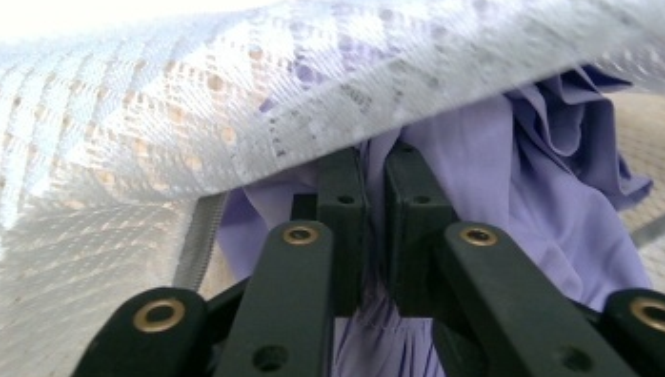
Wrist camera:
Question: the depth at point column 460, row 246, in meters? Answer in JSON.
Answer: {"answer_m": 0.074}

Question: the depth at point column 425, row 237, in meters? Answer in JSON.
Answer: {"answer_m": 0.084}

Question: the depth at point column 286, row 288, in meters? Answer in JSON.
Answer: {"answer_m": 0.065}

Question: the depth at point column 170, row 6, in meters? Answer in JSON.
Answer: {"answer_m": 0.257}

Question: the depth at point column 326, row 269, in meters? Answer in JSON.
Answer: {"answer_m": 0.068}

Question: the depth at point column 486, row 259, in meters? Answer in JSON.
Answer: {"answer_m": 0.070}

